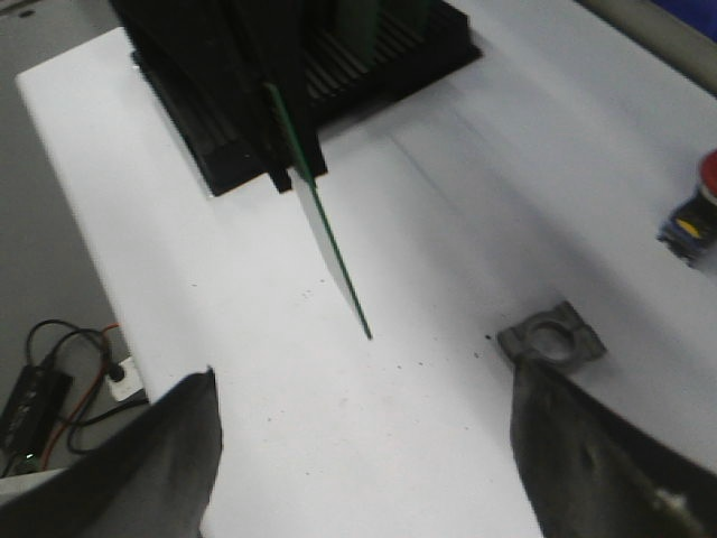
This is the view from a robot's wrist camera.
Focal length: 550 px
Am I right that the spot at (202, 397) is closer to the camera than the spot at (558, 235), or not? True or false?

true

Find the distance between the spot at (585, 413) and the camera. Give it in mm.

89 millimeters

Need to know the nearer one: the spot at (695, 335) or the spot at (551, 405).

the spot at (551, 405)

